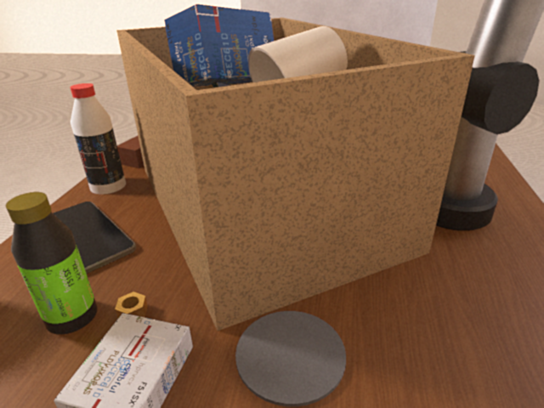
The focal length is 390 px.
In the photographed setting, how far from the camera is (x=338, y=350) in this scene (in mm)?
342

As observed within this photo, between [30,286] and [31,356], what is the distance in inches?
2.54

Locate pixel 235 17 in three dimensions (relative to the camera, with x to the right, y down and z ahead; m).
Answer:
(-0.042, -0.219, 0.464)

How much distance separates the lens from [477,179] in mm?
481

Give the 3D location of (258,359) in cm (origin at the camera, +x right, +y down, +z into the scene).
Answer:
(-1.1, 13.2, 33.7)

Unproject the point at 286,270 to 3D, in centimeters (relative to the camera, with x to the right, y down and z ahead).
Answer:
(1.3, 6.3, 37.1)

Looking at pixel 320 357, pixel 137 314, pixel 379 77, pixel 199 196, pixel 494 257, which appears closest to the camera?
pixel 199 196

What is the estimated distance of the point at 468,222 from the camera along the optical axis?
48.7 centimetres

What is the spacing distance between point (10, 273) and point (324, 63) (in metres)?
0.42

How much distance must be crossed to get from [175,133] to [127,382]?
195 millimetres

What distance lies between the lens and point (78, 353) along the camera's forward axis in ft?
1.15

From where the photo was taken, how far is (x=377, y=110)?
33.0cm

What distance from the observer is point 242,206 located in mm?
316

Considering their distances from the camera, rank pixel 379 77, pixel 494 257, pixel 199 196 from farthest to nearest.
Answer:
pixel 494 257 > pixel 379 77 > pixel 199 196

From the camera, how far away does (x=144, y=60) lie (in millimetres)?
385

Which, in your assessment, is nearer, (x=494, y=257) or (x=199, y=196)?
(x=199, y=196)

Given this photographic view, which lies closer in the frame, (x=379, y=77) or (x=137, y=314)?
(x=379, y=77)

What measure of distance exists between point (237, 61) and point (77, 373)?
14.16 inches

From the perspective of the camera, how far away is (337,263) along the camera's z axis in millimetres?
399

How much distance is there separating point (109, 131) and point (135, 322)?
1.076 feet

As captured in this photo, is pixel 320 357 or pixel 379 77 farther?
pixel 320 357

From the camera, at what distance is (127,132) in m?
2.59

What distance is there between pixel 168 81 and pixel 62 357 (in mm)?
256
